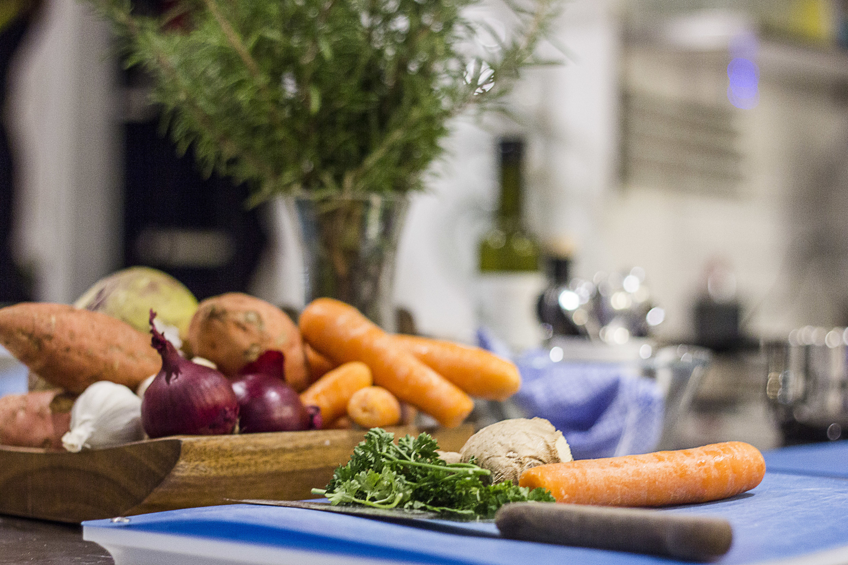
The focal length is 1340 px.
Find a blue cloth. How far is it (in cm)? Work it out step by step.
Pixel: (589, 402)
Endpoints: (477, 340), (659, 435)
Size in pixels = √((659 - 477)² + (435 - 340)²) = 205 px
True size ≈ 18.9 cm
Depth = focal length × true size / size in pixels = 1340 × 18.9 / 205 = 123.5 cm
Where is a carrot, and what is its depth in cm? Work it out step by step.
Pixel: (653, 477)
Endpoints: (521, 485), (765, 468)
Size in pixels = √((765 - 521)² + (485 - 468)²) = 245 px
True size ≈ 15.0 cm
Depth = focal length × true size / size in pixels = 1340 × 15.0 / 245 = 82.0 cm
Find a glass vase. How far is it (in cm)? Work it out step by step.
Pixel: (352, 250)
Endpoints: (333, 197), (386, 329)
Size in pixels = √((386 - 333)² + (329 - 197)²) = 142 px
True size ≈ 12.4 cm
Depth = focal length × true size / size in pixels = 1340 × 12.4 / 142 = 117.0 cm
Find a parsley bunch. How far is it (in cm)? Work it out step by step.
Pixel: (419, 479)
Endpoints: (338, 468), (553, 499)
Size in pixels = √((553 - 338)² + (499 - 468)²) = 217 px
True size ≈ 13.0 cm
Depth = focal length × true size / size in pixels = 1340 × 13.0 / 217 = 80.3 cm
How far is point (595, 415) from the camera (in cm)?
125.4
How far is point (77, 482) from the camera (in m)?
0.92
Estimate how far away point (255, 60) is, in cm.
114.6
